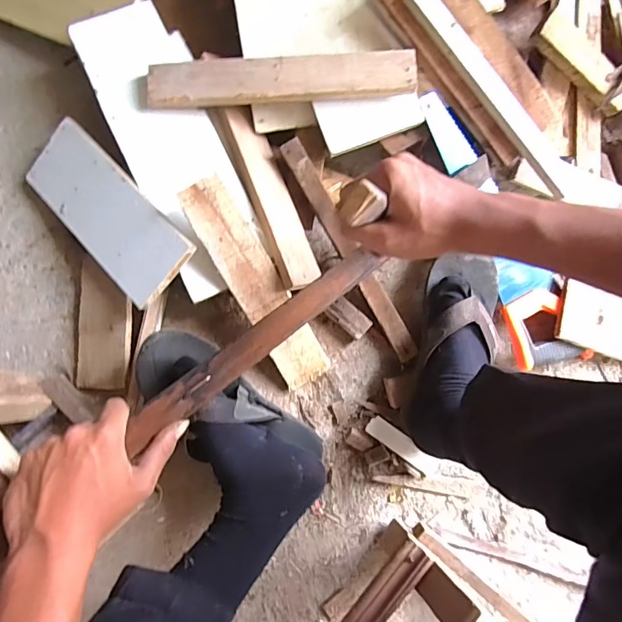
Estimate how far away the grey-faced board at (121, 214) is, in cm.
59.3
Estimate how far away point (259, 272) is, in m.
0.586
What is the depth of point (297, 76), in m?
0.591
